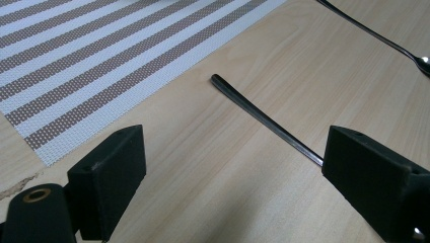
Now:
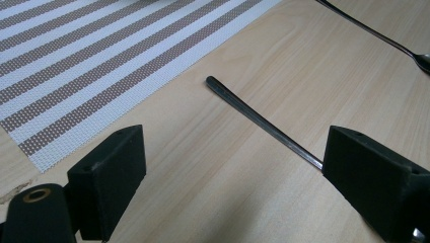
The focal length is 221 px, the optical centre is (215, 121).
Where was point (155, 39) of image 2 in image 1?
[161, 37]
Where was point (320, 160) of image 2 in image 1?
[324, 159]
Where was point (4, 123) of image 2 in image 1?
[10, 116]
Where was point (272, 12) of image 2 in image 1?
[276, 13]
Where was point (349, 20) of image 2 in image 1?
[351, 22]
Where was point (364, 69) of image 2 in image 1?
[366, 70]
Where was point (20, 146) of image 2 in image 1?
[26, 139]
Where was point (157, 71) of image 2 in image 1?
[163, 68]
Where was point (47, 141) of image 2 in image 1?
[52, 135]
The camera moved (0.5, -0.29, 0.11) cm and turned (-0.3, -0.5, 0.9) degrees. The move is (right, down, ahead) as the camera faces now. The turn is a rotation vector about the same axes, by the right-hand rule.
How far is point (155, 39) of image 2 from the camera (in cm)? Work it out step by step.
Match in image 1: (161, 37)
Lens distortion: small
Corrected for the turn = (161, 37) rotated by (0.3, 0.5, -0.9) degrees = (162, 37)
Disparity in x = 162 - 155 = 7 px, too small to triangulate
Estimated depth ≈ 19.5 cm
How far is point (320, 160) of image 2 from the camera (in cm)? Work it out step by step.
Match in image 1: (324, 159)
Lens distortion: small
Corrected for the turn = (324, 159) rotated by (0.3, 0.5, -0.9) degrees = (327, 156)
Disparity in x = 327 - 320 = 7 px, too small to triangulate
Estimated depth ≈ 15.9 cm
